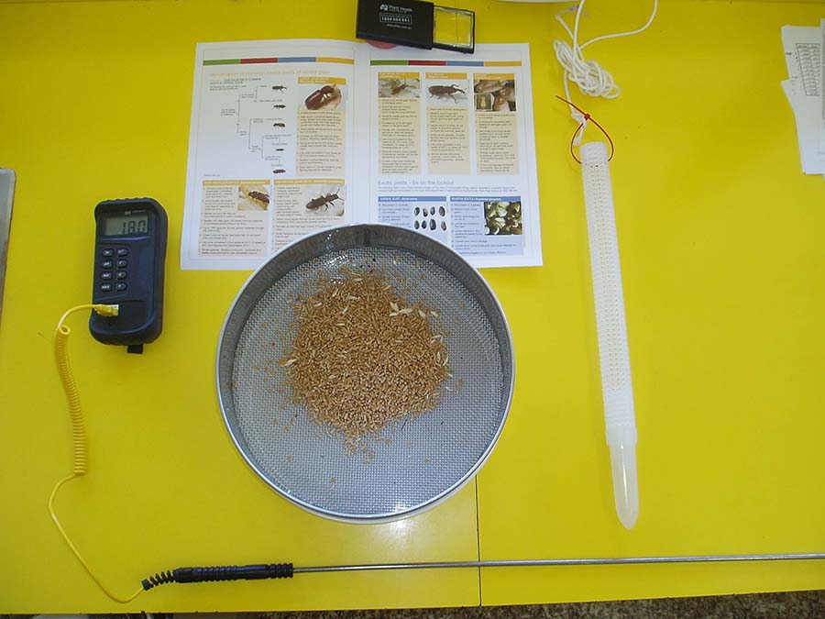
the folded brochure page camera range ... 941 millimeters.
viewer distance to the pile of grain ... 823 millimeters.
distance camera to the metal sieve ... 797 millimeters.
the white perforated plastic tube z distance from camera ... 869 millimeters.
